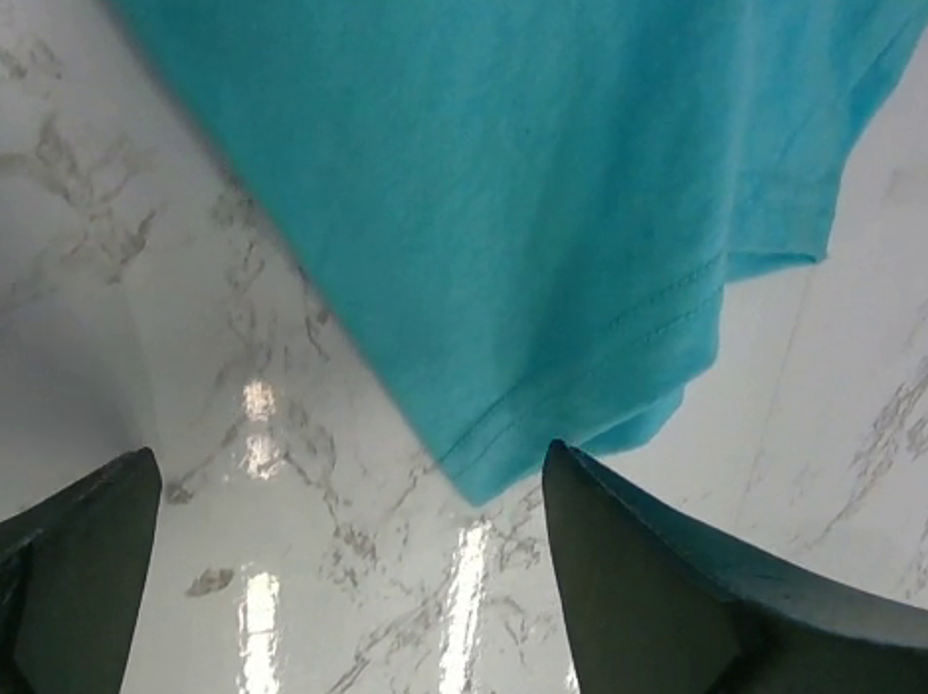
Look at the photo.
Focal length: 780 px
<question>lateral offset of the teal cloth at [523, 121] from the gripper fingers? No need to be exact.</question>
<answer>Right: 3 centimetres</answer>
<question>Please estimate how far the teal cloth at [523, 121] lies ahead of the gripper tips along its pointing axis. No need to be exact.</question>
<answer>5 centimetres</answer>
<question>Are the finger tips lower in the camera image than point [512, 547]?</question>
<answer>No</answer>
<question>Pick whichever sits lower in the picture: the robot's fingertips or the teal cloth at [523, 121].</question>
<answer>The robot's fingertips</answer>
